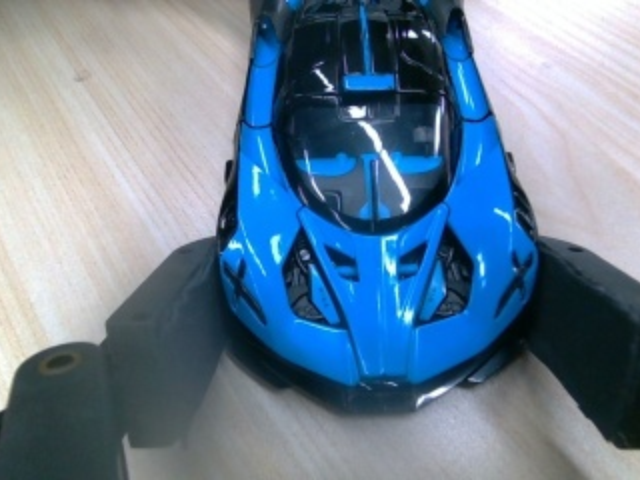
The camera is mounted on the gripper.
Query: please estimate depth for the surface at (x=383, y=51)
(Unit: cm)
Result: 9.0 cm
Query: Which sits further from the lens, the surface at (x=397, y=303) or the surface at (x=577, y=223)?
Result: The surface at (x=577, y=223)
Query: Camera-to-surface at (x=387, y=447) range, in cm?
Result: 9.1 cm
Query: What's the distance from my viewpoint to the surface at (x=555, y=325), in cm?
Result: 7.7 cm
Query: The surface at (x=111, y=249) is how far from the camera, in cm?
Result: 11.8 cm
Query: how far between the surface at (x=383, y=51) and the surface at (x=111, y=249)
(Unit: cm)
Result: 8.6 cm
